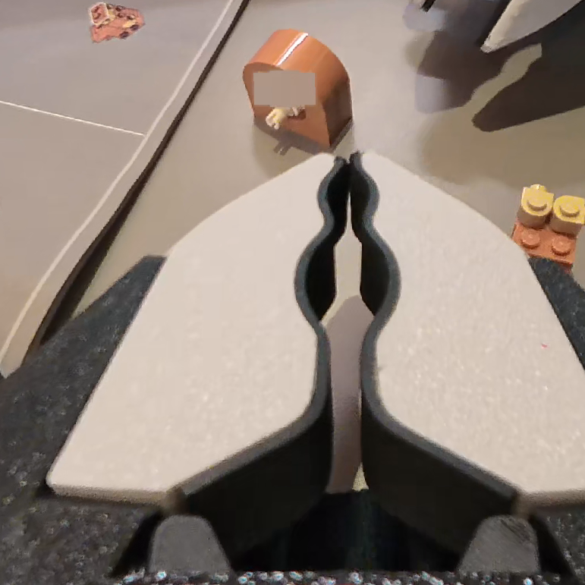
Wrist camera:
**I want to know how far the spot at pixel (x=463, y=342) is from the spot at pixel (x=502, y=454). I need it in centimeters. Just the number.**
1.7

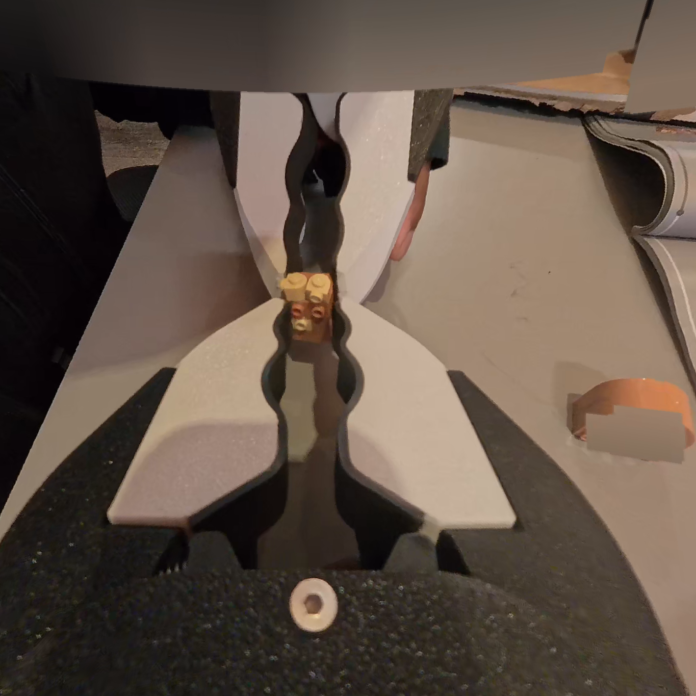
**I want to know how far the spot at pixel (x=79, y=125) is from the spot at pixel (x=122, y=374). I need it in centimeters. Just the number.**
15.0

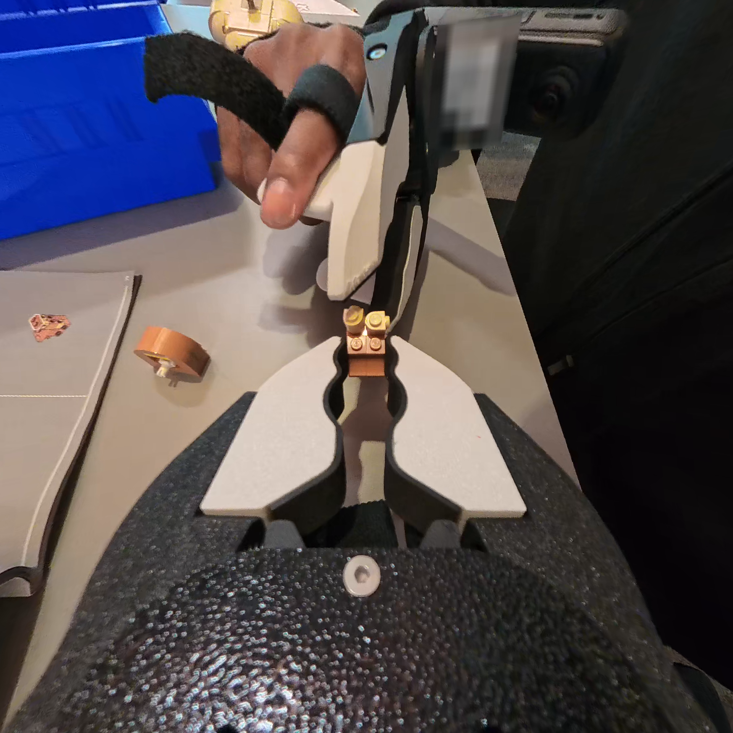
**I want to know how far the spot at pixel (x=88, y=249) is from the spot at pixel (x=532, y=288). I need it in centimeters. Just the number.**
34.9

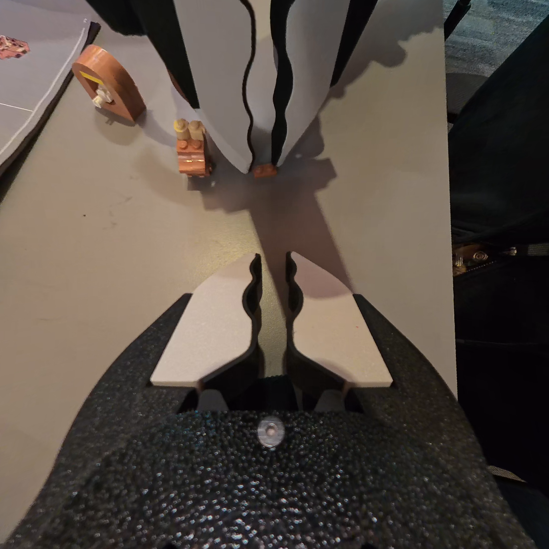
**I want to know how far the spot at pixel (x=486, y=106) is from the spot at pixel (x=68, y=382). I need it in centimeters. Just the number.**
37.6

